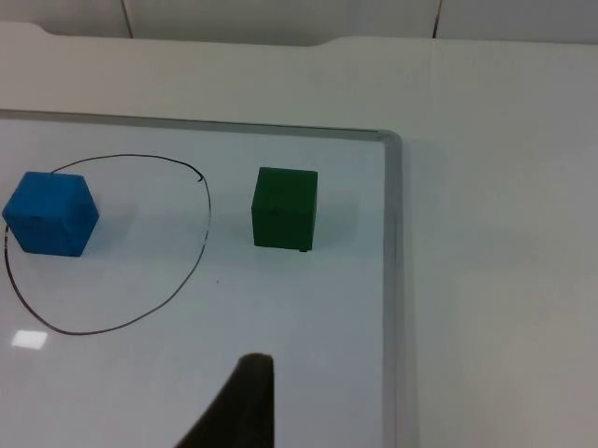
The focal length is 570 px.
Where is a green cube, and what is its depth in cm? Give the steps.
Location: (285, 196)
Edges: (279, 248), (288, 169)
Apparent size = sqrt((288 - 279)**2 + (248 - 169)**2) = 80 px
Real size ~ 6.7 cm
Distance from the camera = focal length * real size / apparent size = 570 * 6.7 / 80 = 47.7 cm
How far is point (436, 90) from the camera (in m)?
0.65
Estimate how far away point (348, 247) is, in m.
0.49
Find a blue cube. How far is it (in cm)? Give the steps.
Location: (50, 215)
Edges: (47, 254), (53, 174)
Apparent size = sqrt((53 - 47)**2 + (254 - 174)**2) = 80 px
Real size ~ 6.7 cm
Distance from the camera = focal length * real size / apparent size = 570 * 6.7 / 80 = 47.7 cm
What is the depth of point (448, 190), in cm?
53.7
